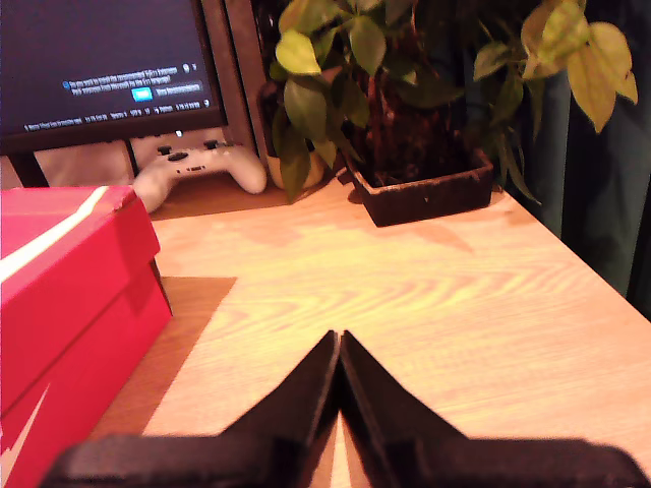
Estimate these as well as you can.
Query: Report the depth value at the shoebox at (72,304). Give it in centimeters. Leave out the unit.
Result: 25.5
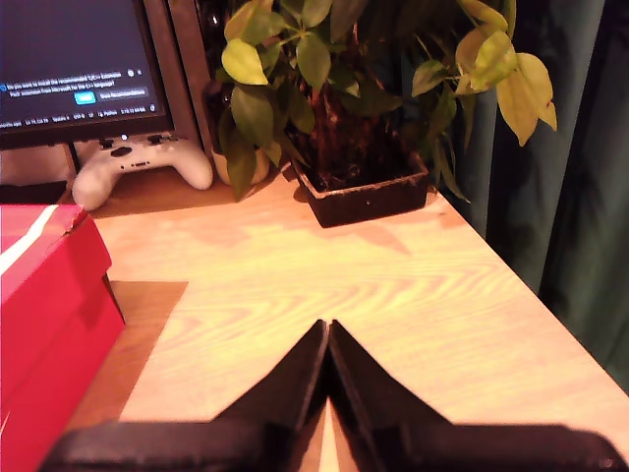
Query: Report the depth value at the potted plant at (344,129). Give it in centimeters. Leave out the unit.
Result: 48.1
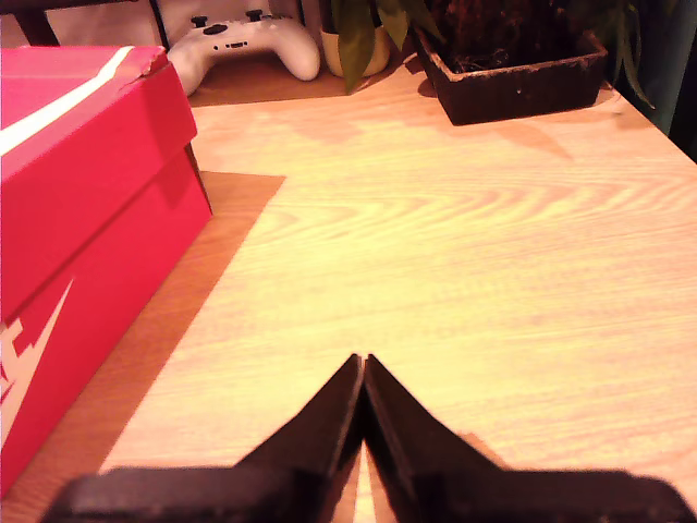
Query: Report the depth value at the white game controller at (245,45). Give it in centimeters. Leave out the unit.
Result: 49.1
